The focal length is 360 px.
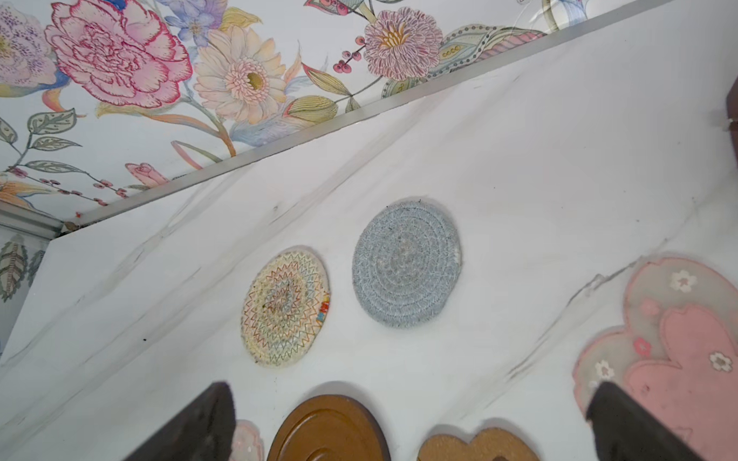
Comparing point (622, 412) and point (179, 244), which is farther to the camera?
point (179, 244)

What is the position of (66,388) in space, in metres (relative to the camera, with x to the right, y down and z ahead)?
(-0.368, 0.180, 0.511)

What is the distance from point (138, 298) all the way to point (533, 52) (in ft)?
1.792

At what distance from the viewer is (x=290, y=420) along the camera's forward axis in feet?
1.052

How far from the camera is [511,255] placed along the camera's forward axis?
27.9 cm

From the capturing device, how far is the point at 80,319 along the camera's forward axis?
0.554 m

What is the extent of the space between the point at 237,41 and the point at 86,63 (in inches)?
6.99

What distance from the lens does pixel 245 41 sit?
394 mm

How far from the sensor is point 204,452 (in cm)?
9.1

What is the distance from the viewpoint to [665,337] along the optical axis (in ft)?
0.700

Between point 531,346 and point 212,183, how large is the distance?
445 mm

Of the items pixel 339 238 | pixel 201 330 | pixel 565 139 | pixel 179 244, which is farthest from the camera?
pixel 179 244

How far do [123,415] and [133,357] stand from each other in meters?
0.056

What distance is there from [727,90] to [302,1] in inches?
14.63

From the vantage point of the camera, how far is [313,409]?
31.2 centimetres

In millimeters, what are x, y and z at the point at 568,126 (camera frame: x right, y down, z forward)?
(172, -84, 288)

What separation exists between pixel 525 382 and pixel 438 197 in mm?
157

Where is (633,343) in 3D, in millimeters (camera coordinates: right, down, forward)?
(170, 67, 221)

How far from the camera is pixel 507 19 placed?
1.163 feet

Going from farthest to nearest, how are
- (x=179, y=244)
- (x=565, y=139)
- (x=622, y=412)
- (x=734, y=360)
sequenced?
(x=179, y=244), (x=565, y=139), (x=734, y=360), (x=622, y=412)

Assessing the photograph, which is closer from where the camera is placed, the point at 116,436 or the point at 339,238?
the point at 339,238

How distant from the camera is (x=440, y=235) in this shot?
12.26 inches

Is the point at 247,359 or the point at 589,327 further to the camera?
the point at 247,359
